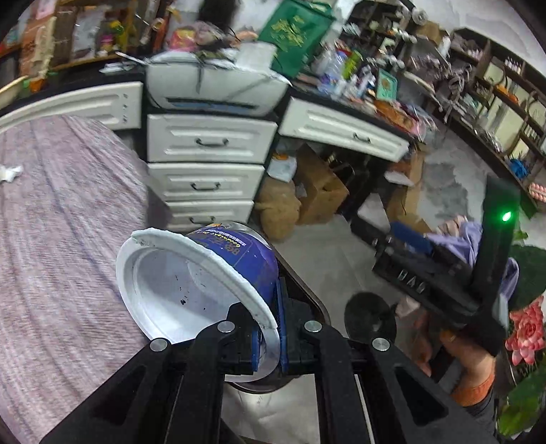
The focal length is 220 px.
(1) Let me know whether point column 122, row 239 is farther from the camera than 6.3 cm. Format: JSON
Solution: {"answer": true}
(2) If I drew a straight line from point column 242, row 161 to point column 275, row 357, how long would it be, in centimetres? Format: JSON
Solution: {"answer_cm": 75.4}
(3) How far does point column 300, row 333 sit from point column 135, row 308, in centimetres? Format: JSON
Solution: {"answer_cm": 10.5}
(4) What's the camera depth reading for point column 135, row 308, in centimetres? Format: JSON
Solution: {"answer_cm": 11.1}
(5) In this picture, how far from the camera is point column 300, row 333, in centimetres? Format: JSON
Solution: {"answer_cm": 7.5}
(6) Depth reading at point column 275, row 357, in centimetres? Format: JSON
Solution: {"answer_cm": 8.4}
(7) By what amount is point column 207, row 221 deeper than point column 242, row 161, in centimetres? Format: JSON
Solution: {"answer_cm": 14.9}
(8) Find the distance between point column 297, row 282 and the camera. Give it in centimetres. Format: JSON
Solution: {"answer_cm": 38.3}
